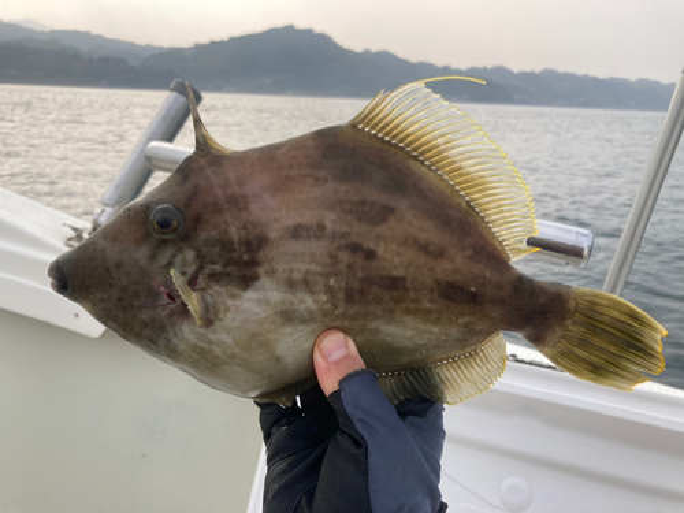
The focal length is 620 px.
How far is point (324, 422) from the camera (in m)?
0.352
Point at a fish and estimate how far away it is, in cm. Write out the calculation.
Location: (349, 264)
Edges: (64, 253), (661, 330)
Span in pixels = √((661 - 64)² + (330 - 253)²) = 602 px
Real span ≈ 25.5 cm
Depth = focal length × real span / span in pixels = 620 × 25.5 / 602 = 26.3 cm
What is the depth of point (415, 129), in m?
0.273
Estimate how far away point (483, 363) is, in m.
0.290
